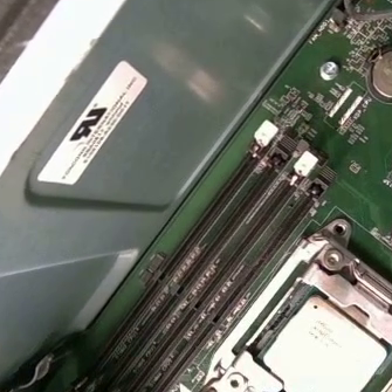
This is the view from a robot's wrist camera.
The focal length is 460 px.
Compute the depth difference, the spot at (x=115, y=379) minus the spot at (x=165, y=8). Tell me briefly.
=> 114 millimetres farther.
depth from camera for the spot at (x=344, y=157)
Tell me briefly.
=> I'd estimate 198 millimetres.
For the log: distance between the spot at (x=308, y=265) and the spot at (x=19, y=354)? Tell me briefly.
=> Straight line: 120 millimetres.
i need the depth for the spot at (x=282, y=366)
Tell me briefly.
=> The spot at (x=282, y=366) sits about 193 millimetres away.
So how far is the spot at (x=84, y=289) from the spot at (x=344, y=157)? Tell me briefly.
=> 123 millimetres
